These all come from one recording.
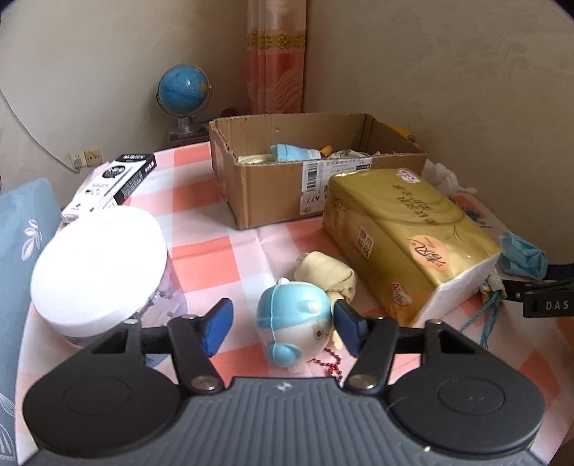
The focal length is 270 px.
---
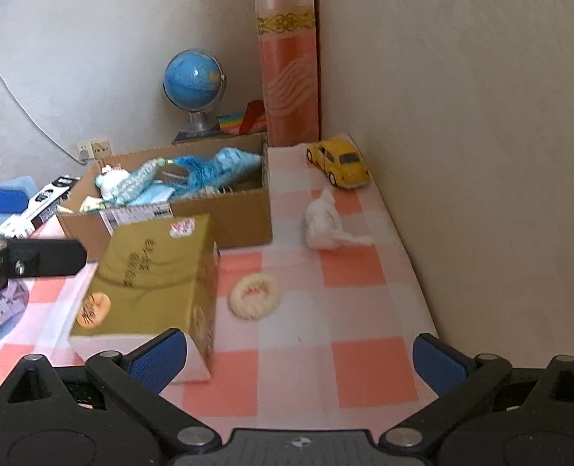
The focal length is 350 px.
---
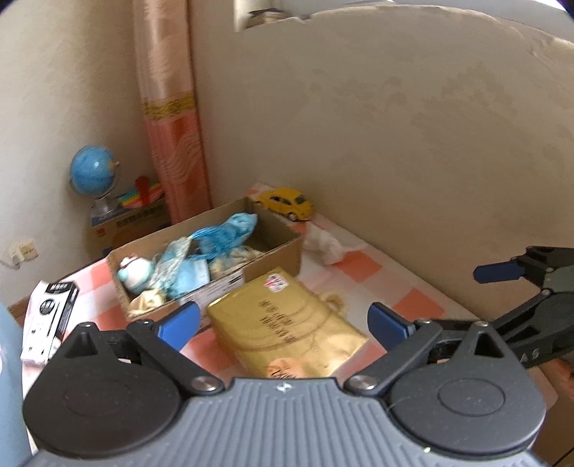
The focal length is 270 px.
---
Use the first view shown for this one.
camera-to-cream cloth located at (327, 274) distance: 0.18 m
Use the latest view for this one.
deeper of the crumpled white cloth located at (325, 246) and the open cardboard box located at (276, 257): the crumpled white cloth
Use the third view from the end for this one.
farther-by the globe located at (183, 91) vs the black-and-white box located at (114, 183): 0.53 m
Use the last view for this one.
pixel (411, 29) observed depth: 0.21 m
